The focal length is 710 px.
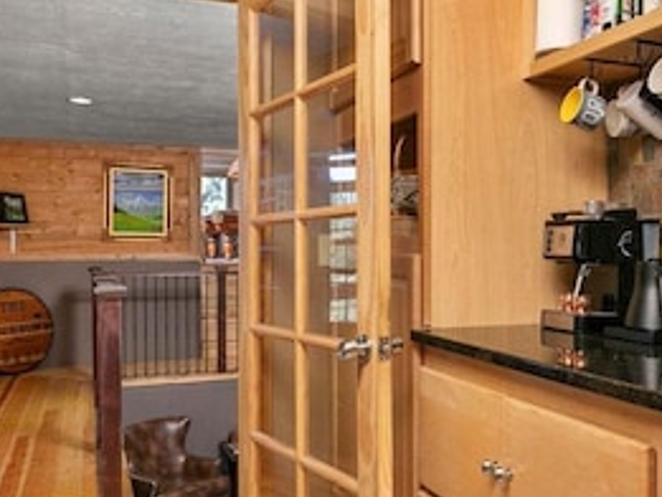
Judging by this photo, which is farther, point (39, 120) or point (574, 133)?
point (39, 120)

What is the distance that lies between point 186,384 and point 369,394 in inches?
176

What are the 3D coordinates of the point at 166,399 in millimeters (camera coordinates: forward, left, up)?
(5774, 1248, -1200)

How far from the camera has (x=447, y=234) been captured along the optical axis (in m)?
1.78

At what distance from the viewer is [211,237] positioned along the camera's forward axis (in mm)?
7976

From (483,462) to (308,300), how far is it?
70cm

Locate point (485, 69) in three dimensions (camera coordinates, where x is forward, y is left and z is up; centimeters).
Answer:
(182, -41, 46)

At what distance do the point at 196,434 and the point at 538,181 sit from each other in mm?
4437

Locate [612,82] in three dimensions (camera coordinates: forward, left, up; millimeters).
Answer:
(1827, -760, 443)

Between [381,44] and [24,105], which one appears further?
[24,105]

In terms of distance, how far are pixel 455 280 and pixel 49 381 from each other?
21.1 feet

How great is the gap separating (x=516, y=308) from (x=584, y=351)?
0.47m

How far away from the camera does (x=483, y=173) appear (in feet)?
5.95

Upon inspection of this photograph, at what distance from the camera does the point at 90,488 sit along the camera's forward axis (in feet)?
12.8

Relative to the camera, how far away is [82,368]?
8048 mm

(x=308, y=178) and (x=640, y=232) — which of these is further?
(x=308, y=178)

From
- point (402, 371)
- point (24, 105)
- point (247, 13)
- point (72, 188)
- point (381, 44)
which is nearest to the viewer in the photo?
point (381, 44)

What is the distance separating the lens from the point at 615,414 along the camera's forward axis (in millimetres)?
1065

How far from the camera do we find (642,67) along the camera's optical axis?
5.69 feet

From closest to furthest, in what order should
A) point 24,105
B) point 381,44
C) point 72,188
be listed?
point 381,44
point 24,105
point 72,188

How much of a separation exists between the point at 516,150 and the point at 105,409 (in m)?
2.82

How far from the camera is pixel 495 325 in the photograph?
180 cm

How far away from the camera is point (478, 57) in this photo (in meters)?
1.82
